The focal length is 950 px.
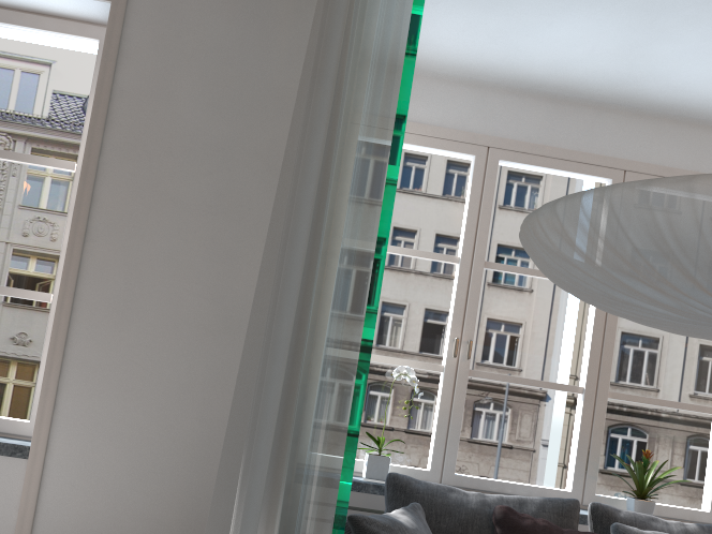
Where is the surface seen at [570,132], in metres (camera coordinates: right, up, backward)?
(1.06, 0.66, -4.70)

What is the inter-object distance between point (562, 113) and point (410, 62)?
4171 mm

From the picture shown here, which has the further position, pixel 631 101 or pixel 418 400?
pixel 418 400

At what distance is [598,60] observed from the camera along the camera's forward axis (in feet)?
13.8

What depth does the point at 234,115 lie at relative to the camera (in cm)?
363

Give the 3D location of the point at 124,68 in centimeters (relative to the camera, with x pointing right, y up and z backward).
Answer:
(-87, 74, -362)

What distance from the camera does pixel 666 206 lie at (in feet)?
5.88

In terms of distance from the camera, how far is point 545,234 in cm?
215

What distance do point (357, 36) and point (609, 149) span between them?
163cm

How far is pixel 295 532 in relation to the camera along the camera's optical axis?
173 centimetres

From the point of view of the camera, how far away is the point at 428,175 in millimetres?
61822

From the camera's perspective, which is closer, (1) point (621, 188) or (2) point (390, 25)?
(2) point (390, 25)

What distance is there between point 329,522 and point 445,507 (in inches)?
126

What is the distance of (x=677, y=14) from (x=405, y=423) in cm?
5657

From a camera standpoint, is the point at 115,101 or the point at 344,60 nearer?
the point at 344,60

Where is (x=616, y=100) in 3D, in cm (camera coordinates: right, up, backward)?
(127, 81, -465)

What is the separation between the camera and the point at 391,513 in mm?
3552

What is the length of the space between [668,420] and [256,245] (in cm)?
5175

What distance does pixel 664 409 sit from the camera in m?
51.7

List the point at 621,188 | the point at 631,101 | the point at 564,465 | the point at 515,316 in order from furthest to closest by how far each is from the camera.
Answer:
the point at 515,316 > the point at 564,465 > the point at 631,101 > the point at 621,188

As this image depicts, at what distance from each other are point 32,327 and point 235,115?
6116 centimetres

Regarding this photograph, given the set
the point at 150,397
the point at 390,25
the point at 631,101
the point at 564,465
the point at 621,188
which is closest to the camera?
the point at 390,25

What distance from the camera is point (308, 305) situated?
1890mm
